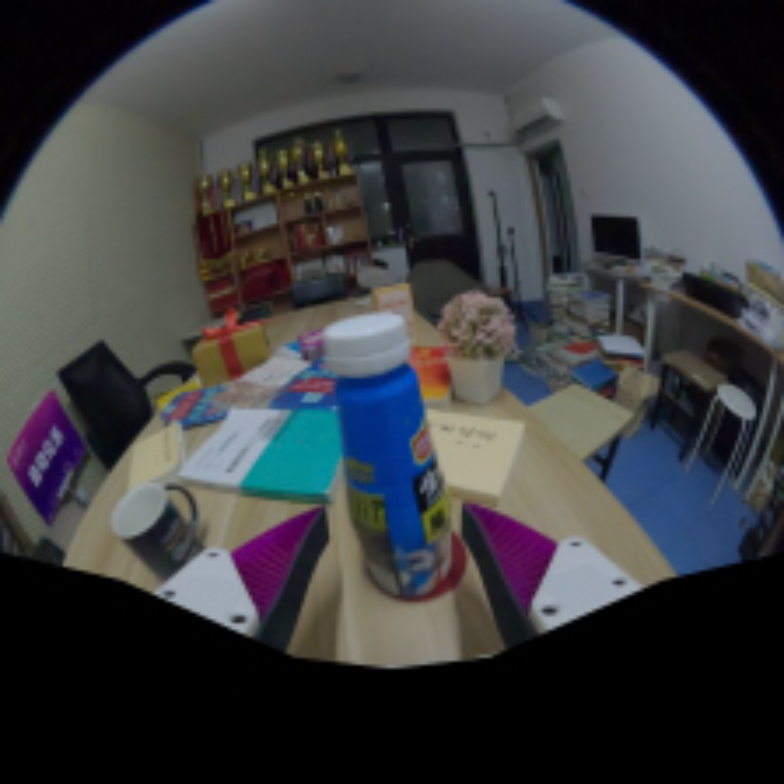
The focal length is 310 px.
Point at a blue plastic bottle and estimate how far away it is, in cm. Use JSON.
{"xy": [393, 463], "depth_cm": 15.3}
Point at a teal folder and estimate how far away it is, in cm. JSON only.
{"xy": [309, 449], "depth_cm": 39.5}
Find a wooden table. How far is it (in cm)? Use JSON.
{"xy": [526, 449], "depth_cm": 35.2}
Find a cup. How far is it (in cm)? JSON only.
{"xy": [155, 526], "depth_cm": 18.1}
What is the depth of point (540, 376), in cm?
201.0
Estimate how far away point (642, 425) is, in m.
1.33
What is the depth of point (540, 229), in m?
2.92
